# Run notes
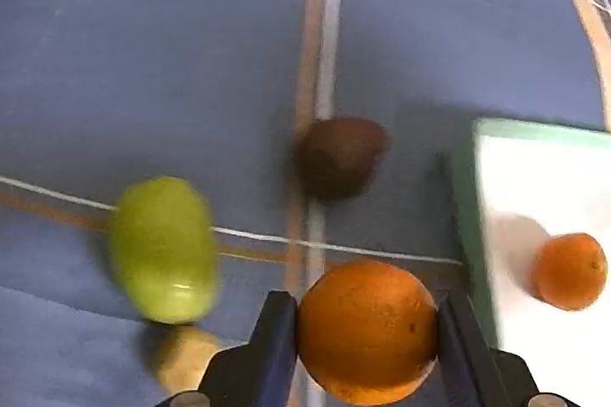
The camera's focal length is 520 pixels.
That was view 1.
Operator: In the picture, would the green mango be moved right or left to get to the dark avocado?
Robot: Right.
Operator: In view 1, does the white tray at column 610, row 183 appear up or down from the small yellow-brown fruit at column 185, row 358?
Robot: Up.
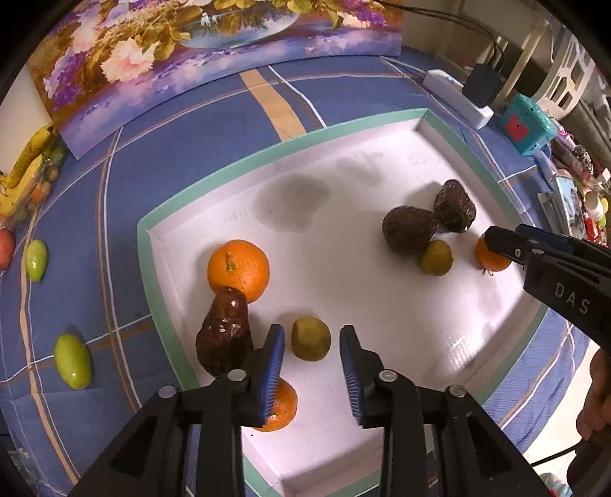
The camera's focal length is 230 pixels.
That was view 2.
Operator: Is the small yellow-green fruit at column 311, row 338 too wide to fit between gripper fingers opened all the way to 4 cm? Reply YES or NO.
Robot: NO.
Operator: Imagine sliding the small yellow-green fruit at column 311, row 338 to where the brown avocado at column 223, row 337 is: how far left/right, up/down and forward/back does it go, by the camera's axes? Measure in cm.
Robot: 4.4 cm to the left / 0.4 cm up / 1.5 cm back.
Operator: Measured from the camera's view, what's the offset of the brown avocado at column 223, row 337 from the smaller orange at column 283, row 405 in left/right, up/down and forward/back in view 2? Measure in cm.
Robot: 2.9 cm to the left / 3.8 cm up / 0.1 cm forward.
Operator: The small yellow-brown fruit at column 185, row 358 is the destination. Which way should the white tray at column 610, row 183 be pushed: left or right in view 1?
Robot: Left.
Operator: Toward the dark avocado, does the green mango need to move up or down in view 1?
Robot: Up.
